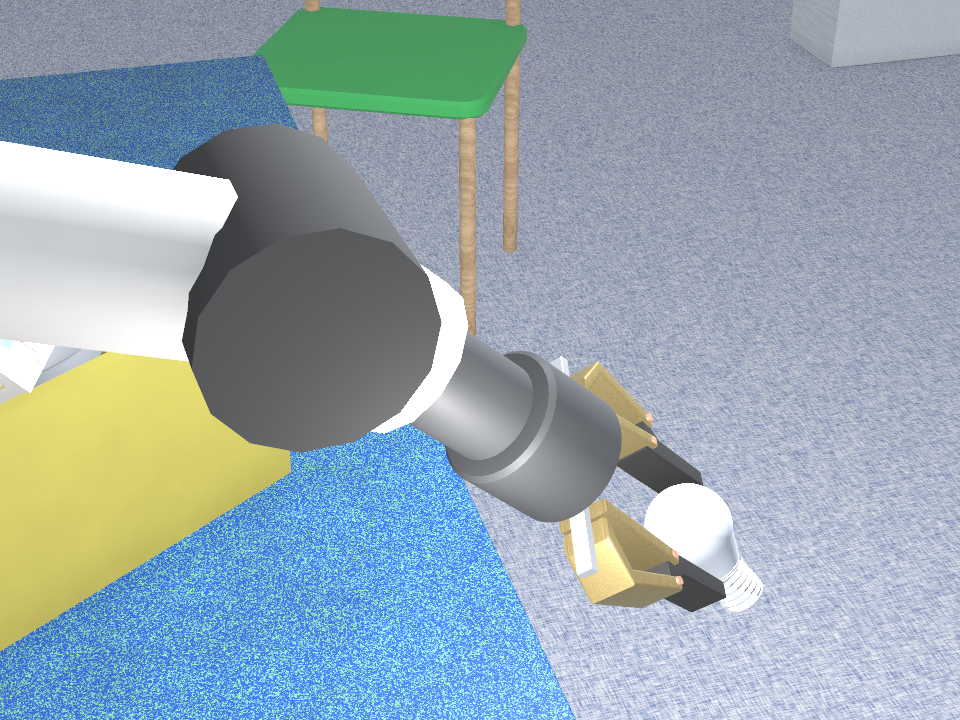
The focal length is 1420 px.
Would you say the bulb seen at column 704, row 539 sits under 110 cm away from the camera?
yes
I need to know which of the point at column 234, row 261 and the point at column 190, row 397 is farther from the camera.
When the point at column 234, row 261 and the point at column 190, row 397 are compared by camera distance, the farther is the point at column 190, row 397.
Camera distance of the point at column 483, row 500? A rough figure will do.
The point at column 483, row 500 is at a depth of 213 cm.
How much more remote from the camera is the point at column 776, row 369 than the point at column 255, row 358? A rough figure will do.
The front-to-back separation from the point at column 255, row 358 back to the point at column 776, row 369 is 191 cm.
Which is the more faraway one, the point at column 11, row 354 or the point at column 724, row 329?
Checking the point at column 11, row 354 against the point at column 724, row 329, the farther from the camera turns out to be the point at column 724, row 329.
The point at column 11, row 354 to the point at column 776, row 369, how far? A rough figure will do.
The distance of the point at column 11, row 354 from the point at column 776, row 369 is about 173 cm.
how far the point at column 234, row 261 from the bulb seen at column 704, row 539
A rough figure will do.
The distance separating the point at column 234, row 261 and the bulb seen at column 704, row 539 is roughly 34 cm.
